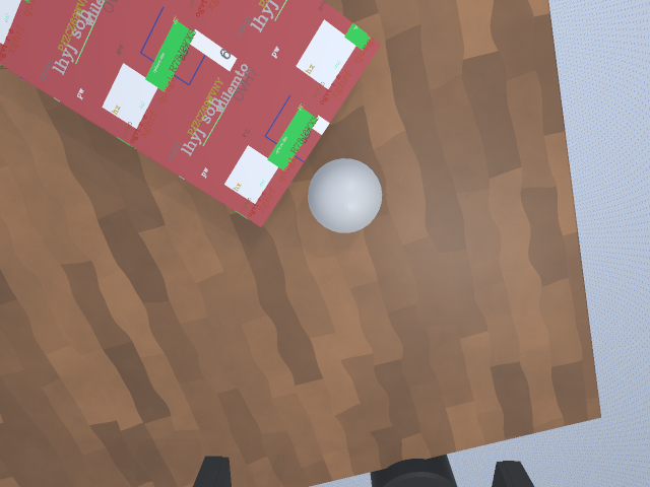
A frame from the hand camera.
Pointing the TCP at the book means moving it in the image up.
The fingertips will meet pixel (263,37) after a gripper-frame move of 5.4 cm left, 13.3 cm up and 22.8 cm forward.
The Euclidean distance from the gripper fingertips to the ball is 20.8 cm.
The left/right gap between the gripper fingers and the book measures 10.1 cm left.
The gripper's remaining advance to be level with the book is 22.7 cm.
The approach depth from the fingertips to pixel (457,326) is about 26.0 cm.
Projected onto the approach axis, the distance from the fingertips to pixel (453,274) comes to 26.1 cm.
